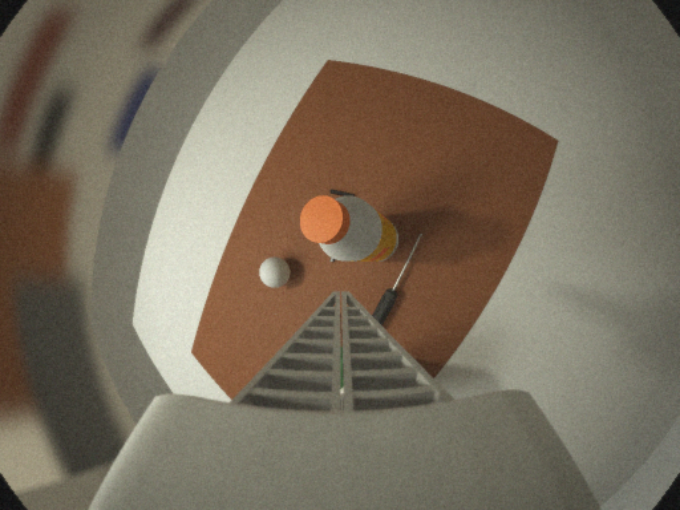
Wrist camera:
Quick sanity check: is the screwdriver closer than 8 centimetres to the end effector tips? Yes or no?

no

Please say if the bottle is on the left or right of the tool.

right

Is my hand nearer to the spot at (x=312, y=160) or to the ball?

the ball

